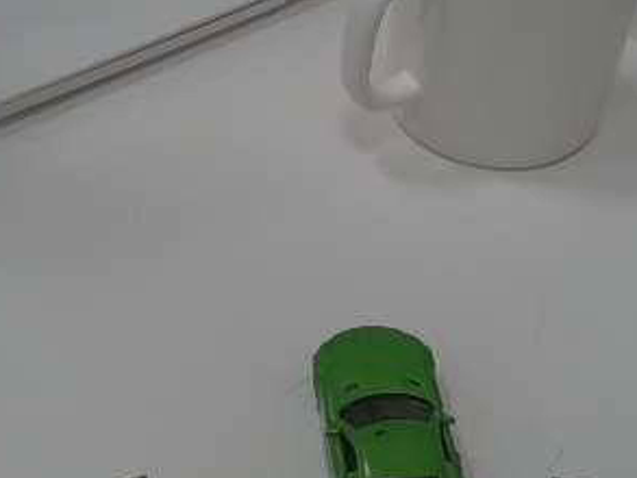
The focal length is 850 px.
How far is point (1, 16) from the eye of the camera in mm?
384

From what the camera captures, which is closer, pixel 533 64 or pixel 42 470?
pixel 42 470

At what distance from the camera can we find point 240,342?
281 millimetres

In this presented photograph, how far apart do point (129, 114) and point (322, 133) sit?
0.08m

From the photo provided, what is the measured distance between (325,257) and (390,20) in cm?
10.2

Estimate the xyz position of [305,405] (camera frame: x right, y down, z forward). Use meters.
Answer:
(-0.004, 0.053, 0.265)

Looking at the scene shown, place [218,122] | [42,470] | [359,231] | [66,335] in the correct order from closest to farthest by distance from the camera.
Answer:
[42,470] < [66,335] < [359,231] < [218,122]

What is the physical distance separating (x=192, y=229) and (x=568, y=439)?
0.15 meters

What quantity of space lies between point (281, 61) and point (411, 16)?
0.272 feet

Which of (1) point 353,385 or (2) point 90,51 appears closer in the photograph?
(1) point 353,385

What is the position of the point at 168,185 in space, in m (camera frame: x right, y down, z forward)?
(-0.058, -0.020, 0.329)

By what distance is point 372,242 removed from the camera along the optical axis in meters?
0.31

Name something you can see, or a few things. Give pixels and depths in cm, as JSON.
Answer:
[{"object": "car", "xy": [390, 446], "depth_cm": 23.0}]

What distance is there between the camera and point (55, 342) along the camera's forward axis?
0.28m

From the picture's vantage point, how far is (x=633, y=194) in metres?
0.34

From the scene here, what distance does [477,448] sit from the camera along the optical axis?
10.13 inches

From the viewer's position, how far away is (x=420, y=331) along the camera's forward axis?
0.29 meters

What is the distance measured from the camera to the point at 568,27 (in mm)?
300
